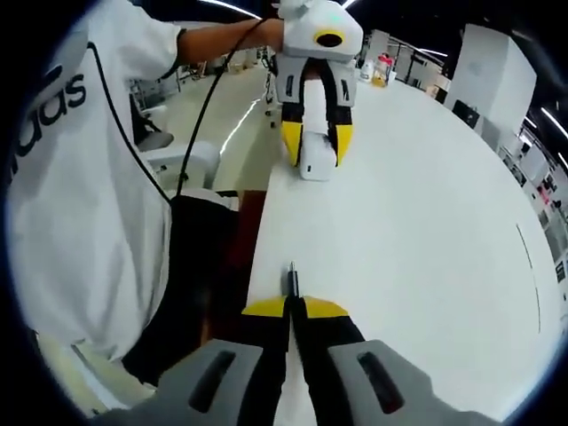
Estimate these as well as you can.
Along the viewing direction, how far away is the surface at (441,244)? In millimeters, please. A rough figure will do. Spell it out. one hundred sixty-five millimetres
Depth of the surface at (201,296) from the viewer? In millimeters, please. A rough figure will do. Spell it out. two hundred sixty millimetres
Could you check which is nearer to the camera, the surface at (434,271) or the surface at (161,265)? the surface at (434,271)
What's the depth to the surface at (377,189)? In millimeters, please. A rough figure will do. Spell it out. two hundred seven millimetres
